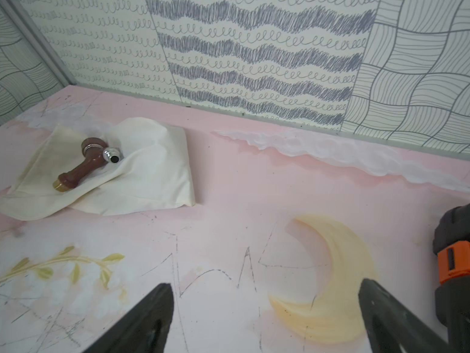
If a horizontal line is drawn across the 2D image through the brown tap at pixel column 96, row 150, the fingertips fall below it.
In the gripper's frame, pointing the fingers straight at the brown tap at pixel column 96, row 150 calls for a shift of 31cm to the left and 4cm down.
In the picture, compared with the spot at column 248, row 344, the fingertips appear higher.
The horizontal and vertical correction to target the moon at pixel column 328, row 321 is 7cm to the right and 16cm down.
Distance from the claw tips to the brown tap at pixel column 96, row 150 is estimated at 43cm.
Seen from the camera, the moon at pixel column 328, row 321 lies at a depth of 24cm.
